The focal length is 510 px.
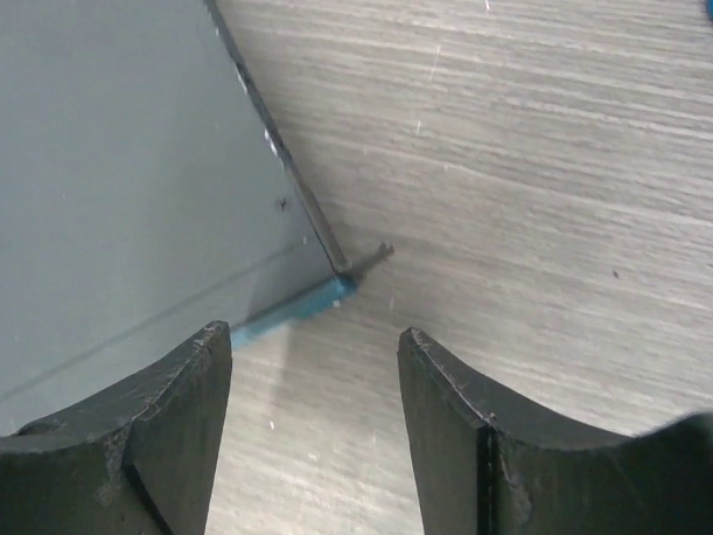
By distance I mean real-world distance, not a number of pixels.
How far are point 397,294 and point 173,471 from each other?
130 millimetres

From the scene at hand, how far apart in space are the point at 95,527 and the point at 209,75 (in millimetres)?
161

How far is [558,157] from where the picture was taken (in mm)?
202

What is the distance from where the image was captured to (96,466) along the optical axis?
0.193ft

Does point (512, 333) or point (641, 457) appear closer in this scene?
point (641, 457)

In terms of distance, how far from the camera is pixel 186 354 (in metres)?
0.112

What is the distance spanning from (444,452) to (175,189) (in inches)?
5.32

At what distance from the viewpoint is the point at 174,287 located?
0.178 meters

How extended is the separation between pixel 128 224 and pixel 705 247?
21.4 centimetres

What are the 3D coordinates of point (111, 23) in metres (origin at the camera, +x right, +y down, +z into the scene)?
(-0.095, -0.094, 0.190)

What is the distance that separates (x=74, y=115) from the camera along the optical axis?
18.9 cm

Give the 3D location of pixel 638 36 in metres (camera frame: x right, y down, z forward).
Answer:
(0.108, -0.089, 0.201)

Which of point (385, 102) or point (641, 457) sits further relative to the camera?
point (385, 102)

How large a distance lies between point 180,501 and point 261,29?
0.639 ft

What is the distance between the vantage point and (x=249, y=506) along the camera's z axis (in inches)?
8.16

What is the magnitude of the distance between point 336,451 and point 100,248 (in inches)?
4.81

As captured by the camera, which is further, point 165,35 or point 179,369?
point 165,35

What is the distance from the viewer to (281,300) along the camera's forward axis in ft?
0.563

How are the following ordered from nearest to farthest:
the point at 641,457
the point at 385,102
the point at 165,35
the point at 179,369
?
the point at 641,457
the point at 179,369
the point at 165,35
the point at 385,102

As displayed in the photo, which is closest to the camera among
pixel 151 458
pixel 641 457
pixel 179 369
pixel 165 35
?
pixel 641 457

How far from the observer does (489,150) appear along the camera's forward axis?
20.5cm

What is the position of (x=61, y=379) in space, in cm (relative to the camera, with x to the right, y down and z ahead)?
(-11.1, 4.2, 18.1)

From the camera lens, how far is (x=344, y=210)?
21.0 centimetres
